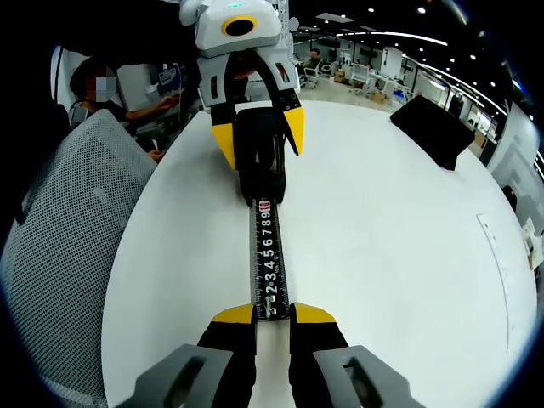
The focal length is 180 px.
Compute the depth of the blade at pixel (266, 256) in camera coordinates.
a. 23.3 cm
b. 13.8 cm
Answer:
b
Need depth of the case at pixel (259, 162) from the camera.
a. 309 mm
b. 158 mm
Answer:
b
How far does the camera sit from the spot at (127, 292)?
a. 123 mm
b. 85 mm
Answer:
a
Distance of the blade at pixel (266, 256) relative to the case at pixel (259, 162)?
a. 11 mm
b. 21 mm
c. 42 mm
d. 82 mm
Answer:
d
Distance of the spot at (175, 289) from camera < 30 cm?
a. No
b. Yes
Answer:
b
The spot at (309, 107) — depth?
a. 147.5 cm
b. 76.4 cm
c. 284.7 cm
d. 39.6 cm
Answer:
d
